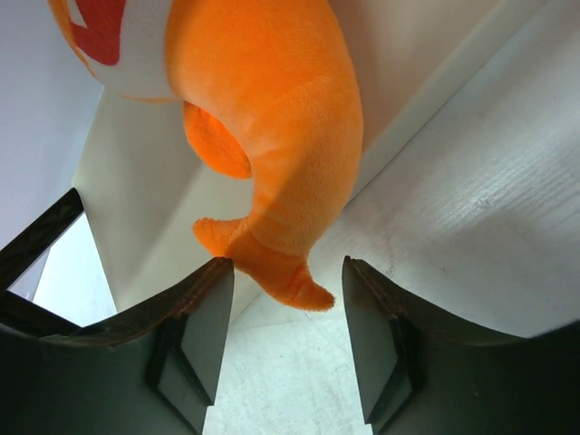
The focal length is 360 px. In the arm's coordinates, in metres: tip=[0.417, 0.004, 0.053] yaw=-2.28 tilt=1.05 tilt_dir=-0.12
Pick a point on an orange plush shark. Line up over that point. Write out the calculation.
Orange plush shark: pixel (258, 70)
Going straight down, the gripper lands at: (281, 261)
Gap right in the image ≈ 0.013 m (measured in the arm's xy plane; from this camera angle, the point appears left of the landing spot)
Gap up in the image ≈ 0.069 m
Image right, in the arm's axes = (cos(yaw), sin(yaw)) = (cos(-2.28), sin(-2.28)) = (-0.651, -0.759)
Image up, in the arm's axes = (-sin(yaw), cos(yaw)) = (0.759, -0.651)
Move = gap right * image right + gap up * image up = 0.013 * (-0.651, -0.759) + 0.069 * (0.759, -0.651) = (0.044, -0.055) m
Goal = tip + move = (0.417, 0.004) + (0.044, -0.055) = (0.461, -0.051) m
Length of the move = sqrt(0.044^2 + (-0.055)^2) = 0.070 m
Lined up before moving (within 0.02 m)? 0.070 >= 0.02, so no
